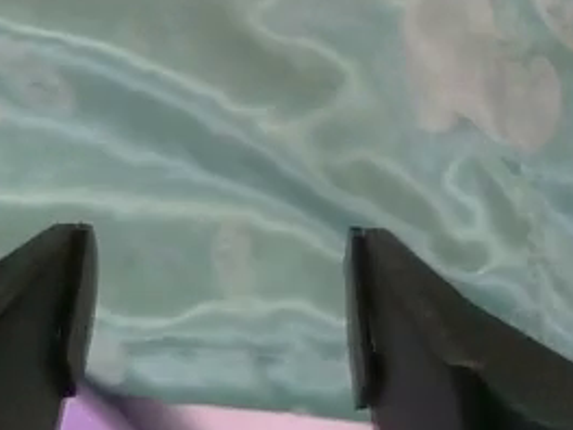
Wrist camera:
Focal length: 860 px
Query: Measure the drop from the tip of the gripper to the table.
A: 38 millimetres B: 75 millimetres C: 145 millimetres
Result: C
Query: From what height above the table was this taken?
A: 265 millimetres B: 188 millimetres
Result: A
